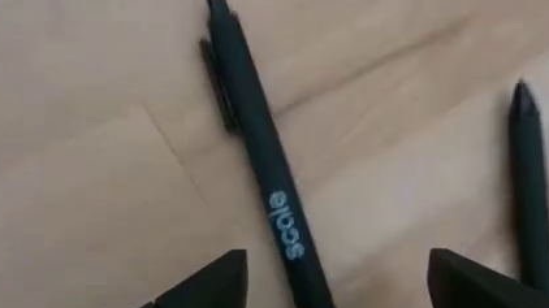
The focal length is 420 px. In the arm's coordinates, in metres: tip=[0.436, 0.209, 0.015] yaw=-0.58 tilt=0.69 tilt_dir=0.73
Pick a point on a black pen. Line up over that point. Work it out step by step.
Black pen: at (273, 205)
Spot straight below the gripper: (322, 272)
Offset right in the image ~ -0.014 m
Offset up in the image ~ 0.018 m
Image right, in the arm's axes = (cos(yaw), sin(yaw)) = (cos(-0.58), sin(-0.58)) = (0.836, -0.548)
Image up, in the arm's axes = (-sin(yaw), cos(yaw)) = (0.548, 0.836)
Move = offset right * image right + offset up * image up = -0.014 * (0.836, -0.548) + 0.018 * (0.548, 0.836) = (-0.002, 0.023) m
New position = tip + move = (0.436, 0.209) + (-0.002, 0.023) = (0.434, 0.232) m
Distance to move = sqrt((-0.002)**2 + 0.023**2) = 0.023 m
Lined up already (within 0.02 m)? 0.023 >= 0.02, so no
